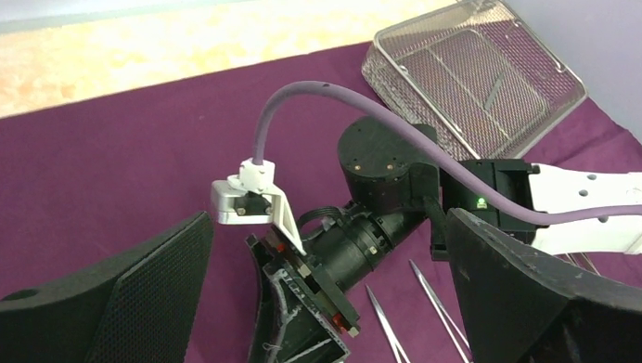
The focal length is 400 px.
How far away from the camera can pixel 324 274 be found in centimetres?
29.9

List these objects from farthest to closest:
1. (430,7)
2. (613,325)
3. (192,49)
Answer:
(430,7) > (192,49) > (613,325)

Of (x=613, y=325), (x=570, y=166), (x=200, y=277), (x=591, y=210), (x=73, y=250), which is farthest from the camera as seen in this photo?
(x=570, y=166)

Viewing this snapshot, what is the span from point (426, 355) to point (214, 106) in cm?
36.6

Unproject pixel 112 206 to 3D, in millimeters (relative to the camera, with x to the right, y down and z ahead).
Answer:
(-200, 24, 387)

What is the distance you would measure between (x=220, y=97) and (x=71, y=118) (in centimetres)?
15.7

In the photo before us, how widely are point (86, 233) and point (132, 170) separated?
0.07 meters

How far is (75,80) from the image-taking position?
0.43 metres

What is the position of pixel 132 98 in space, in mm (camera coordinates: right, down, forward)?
(-210, -92, 444)

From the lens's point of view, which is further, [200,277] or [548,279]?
[200,277]

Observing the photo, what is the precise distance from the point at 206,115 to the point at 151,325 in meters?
0.40

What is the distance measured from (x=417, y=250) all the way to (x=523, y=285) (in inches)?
15.93

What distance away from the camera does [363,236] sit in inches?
12.74

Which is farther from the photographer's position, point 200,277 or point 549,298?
point 200,277

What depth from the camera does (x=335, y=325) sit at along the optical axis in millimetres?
318

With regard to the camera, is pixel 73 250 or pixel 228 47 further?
pixel 228 47

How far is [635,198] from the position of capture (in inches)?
11.23

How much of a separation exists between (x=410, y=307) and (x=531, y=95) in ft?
1.61

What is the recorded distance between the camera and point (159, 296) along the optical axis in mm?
103

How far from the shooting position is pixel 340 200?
18.80 inches

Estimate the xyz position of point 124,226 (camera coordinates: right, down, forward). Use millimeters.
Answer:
(-185, 42, 382)

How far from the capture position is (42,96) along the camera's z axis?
0.41 metres

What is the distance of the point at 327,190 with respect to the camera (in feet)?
1.57
